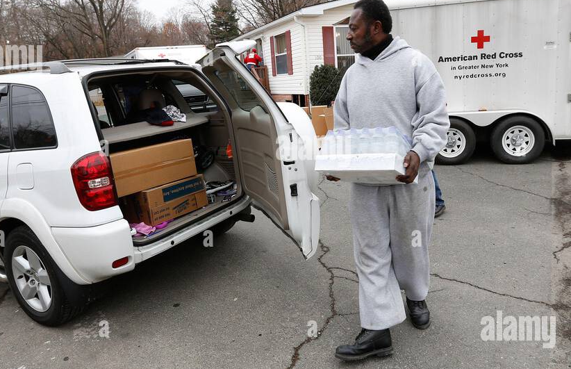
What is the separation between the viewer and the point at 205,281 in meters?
4.07

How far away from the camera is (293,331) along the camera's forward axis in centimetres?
318

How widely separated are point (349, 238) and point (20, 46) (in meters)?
22.7

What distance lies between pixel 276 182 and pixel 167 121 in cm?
136

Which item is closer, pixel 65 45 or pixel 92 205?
pixel 92 205

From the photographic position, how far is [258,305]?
359 cm

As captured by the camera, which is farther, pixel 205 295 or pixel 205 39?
pixel 205 39

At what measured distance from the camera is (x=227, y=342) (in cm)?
311

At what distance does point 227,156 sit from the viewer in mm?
4611

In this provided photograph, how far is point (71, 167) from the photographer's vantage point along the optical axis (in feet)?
9.78

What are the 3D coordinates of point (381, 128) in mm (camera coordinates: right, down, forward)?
(531, -309, 2535)

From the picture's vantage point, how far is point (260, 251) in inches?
182

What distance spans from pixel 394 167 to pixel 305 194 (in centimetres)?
89

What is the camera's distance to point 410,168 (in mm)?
2415

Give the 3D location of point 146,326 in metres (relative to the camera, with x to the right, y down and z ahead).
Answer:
(-0.99, 1.02, 3.43)

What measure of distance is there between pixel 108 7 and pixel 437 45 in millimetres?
30458

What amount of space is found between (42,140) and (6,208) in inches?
22.4

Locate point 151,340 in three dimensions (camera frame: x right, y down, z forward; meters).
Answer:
(-0.90, 1.06, 3.23)

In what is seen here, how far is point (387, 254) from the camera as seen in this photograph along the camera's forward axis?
2764 millimetres

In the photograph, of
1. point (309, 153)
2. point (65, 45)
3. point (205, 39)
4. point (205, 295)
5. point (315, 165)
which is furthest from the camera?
point (205, 39)

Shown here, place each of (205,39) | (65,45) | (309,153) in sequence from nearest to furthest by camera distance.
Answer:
(309,153) → (65,45) → (205,39)

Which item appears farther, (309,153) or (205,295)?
(205,295)

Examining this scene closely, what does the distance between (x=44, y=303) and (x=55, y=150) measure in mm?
1153
